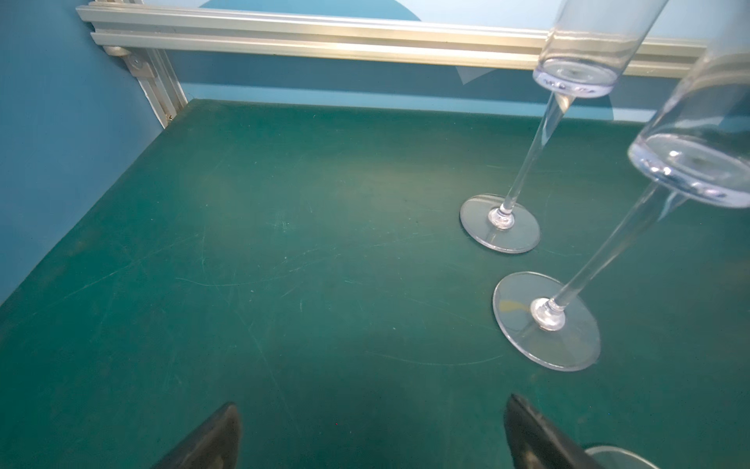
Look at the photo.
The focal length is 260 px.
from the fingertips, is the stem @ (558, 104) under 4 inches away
no
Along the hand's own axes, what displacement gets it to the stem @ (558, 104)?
4.5 inches right, 3.8 inches up, 4.5 inches forward
